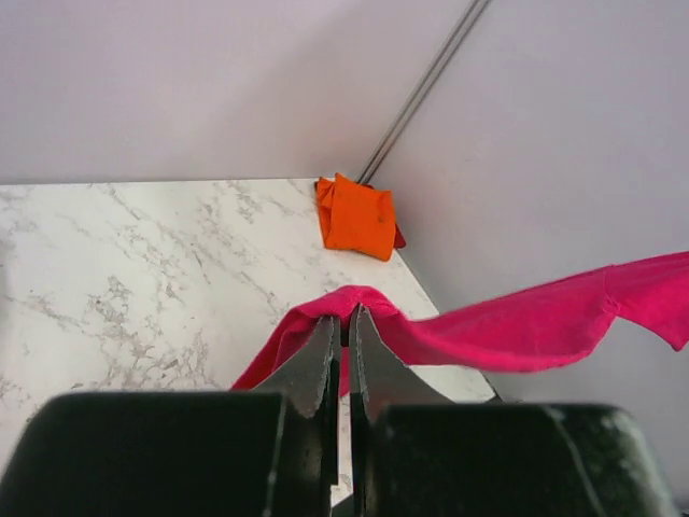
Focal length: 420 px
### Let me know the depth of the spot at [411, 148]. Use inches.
I'd estimate 44.1 in.

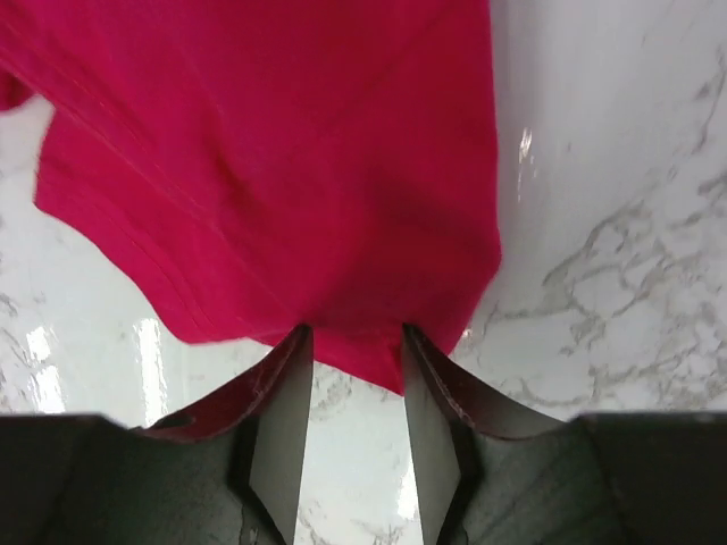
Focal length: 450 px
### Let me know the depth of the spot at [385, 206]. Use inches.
I'd estimate 5.0 in.

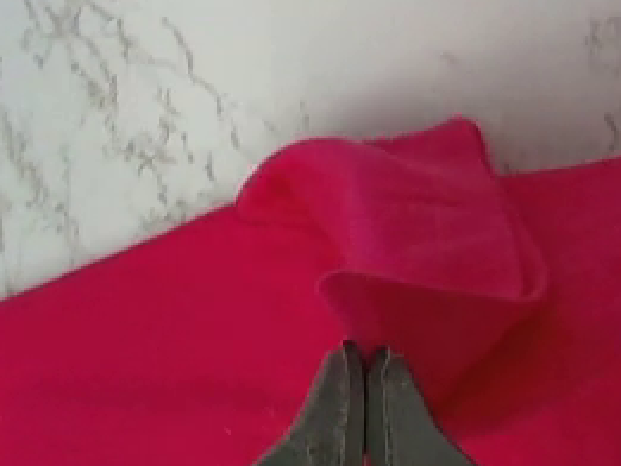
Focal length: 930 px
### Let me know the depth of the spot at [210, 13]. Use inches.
I'd estimate 14.2 in.

